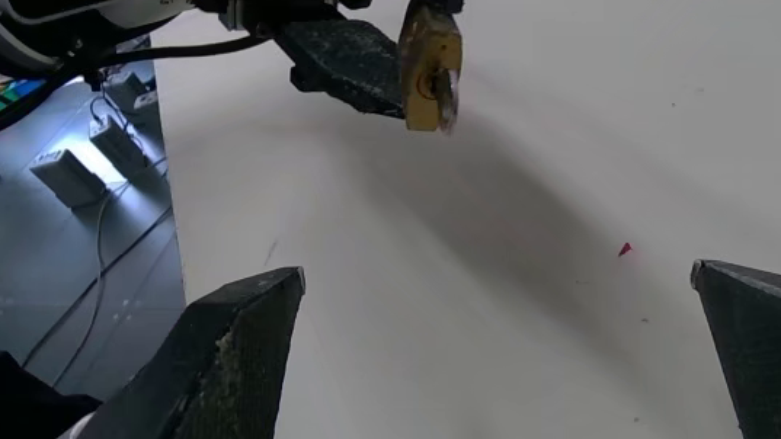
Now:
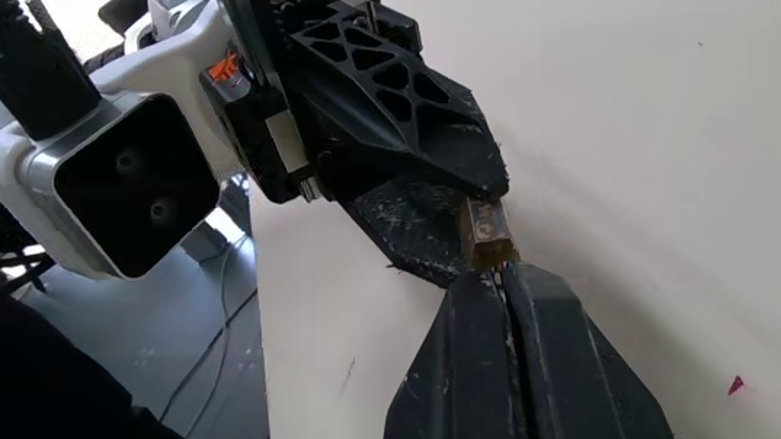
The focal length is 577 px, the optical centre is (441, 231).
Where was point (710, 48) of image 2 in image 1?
out of view
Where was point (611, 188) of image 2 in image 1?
[526, 102]
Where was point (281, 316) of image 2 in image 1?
[198, 209]
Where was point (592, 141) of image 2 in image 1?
[510, 65]
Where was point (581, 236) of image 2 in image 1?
[497, 139]
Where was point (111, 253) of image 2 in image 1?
moved
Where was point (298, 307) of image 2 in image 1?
[217, 201]
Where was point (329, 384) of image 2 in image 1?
[250, 265]
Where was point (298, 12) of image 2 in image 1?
out of view
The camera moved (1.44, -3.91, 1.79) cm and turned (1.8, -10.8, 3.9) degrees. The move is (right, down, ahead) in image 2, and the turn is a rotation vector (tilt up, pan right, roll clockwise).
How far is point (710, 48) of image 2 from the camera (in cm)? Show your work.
In image 1: out of view, so can't triangulate
Estimated depth ≈ 27.8 cm
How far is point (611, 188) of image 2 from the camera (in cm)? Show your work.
In image 1: (526, 102)
Lens distortion: small
With the camera's turn undone = (526, 102) rotated by (-1.8, 10.8, -3.9) degrees = (632, 106)
Shift in y = 106 − 188 = -82 px
Pixels from centre = 106 − 231 = -125 px
Depth = (focal length × move down − pixels from centre × move ahead) ÷ shift = (577 × (-3.91) − (-125) × 1.79) ÷ (-82) = (-2256.07 − (-223.75)) ÷ (-82) = -2032.32 ÷ (-82) = 24.8 cm
